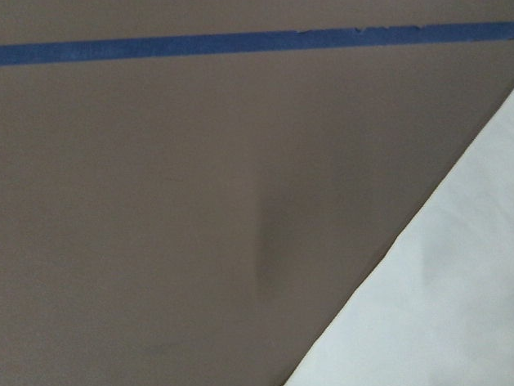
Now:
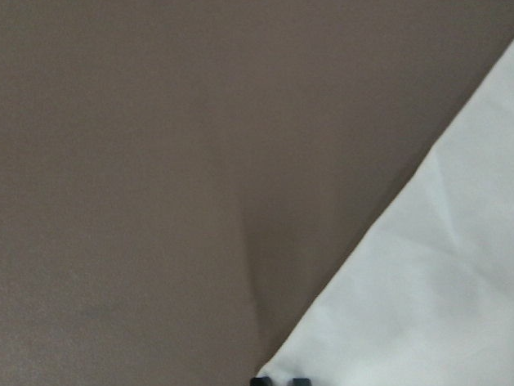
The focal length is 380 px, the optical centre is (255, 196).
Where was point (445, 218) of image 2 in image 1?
[409, 286]
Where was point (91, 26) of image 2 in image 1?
[170, 150]
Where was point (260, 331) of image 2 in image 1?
[274, 366]
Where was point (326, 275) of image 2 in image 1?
[323, 325]
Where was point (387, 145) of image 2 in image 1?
[368, 234]
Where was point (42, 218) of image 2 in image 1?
[125, 278]
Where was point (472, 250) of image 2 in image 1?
[429, 310]
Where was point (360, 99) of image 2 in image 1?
[349, 202]
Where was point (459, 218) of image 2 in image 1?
[419, 287]
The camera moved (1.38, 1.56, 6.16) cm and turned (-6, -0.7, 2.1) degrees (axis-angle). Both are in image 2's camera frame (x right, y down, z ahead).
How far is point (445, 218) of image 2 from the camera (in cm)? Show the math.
Same point in image 1: (409, 286)
Lens distortion: small
With the camera's turn undone = (409, 286) rotated by (6, 0.7, -2.1) degrees = (414, 240)
Disparity in x = 414 - 445 = -31 px
Pixels from centre = 414 - 255 = 159 px
Depth = (focal length * move right - pixels from centre * move ahead) / disparity = (380 * 1.38 - 159 * 6.16) / (-31) = (524.4 - 979.44) / (-31) = -455.04 / (-31) = 14.7 cm
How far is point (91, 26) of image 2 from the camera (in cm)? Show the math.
Same point in image 1: (170, 150)
Lens distortion: small
With the camera's turn undone = (170, 150) rotated by (6, 0.7, -2.1) degrees = (171, 112)
Disparity in y = 112 - 26 = 86 px
Pixels from centre = 112 - 196 = -84 px
Depth = (focal length * move down - pixels from centre * move ahead) / disparity = (380 * 1.56 - (-84) * 6.16) / 86 = (592.8 - (-517.44)) / 86 = 1110.24 / 86 = 12.9 cm
